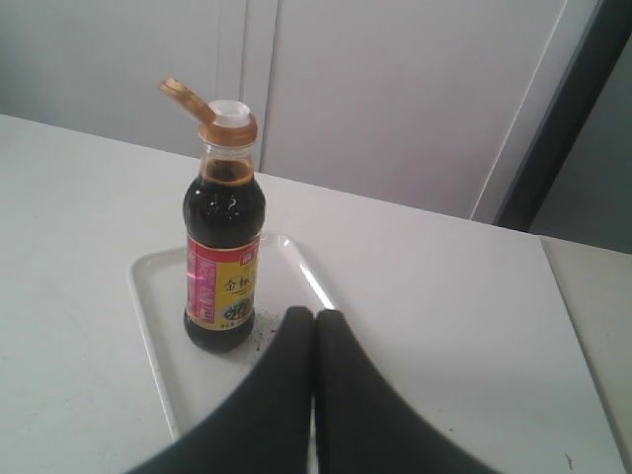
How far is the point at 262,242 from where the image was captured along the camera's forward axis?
1.956 feet

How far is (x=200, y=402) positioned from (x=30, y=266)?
9.74 inches

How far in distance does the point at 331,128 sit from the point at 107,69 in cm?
56.1

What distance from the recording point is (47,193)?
61.9 centimetres

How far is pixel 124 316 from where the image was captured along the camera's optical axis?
0.479 metres

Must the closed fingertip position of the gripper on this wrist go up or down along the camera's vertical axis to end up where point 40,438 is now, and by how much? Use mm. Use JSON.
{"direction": "down", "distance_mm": 138}

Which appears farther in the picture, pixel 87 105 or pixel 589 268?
pixel 87 105

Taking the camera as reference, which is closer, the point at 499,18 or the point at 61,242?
the point at 61,242

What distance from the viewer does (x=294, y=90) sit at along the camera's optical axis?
1.130 meters

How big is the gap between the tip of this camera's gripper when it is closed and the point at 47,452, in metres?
0.349

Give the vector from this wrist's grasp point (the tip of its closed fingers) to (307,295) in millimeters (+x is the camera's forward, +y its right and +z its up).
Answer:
(418, -7, -56)

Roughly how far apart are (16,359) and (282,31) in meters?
0.850

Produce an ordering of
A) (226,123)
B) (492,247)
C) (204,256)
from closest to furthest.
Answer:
(226,123) → (204,256) → (492,247)

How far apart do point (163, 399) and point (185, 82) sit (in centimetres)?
91.4

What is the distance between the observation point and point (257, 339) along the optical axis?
0.480 metres

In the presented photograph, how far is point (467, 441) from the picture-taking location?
0.427 m

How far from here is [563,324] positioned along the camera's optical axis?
565 millimetres

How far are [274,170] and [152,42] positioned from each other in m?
0.408

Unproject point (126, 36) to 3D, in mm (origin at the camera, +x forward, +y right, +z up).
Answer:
(1131, -432, 414)

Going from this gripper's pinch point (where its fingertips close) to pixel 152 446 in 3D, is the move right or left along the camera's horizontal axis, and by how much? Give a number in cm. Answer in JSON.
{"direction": "left", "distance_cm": 12.5}

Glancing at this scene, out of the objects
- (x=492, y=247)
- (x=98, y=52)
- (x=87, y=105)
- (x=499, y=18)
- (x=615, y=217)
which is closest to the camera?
(x=492, y=247)

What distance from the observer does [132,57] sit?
3.797ft

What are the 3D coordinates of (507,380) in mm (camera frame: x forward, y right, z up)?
(488, 191, -164)

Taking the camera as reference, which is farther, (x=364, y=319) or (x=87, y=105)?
(x=87, y=105)

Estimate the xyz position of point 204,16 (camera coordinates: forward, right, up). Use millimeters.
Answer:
(1079, -242, 439)

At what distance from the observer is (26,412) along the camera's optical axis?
1.277ft

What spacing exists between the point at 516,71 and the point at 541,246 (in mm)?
482
